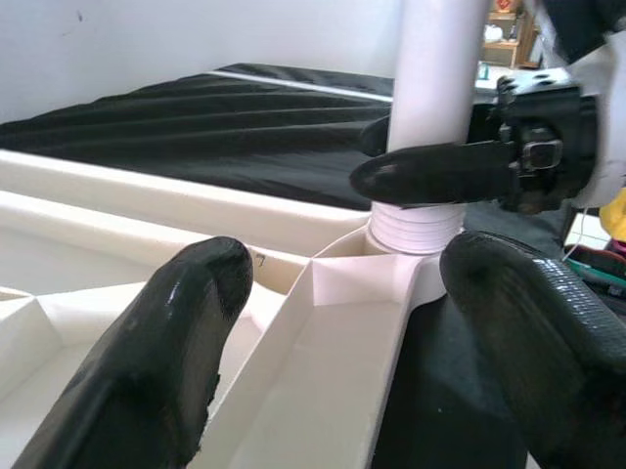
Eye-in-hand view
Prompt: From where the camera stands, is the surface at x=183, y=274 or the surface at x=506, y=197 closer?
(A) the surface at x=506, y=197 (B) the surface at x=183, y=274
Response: (B) the surface at x=183, y=274

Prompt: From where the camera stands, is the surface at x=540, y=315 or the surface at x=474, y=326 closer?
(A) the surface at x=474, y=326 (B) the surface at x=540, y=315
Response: (B) the surface at x=540, y=315

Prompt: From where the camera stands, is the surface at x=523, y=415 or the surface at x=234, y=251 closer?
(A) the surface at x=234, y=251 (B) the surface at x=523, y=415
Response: (B) the surface at x=523, y=415

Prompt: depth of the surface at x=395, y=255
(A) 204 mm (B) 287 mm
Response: (A) 204 mm

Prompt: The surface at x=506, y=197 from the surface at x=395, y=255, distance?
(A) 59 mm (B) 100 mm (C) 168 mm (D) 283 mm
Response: (A) 59 mm

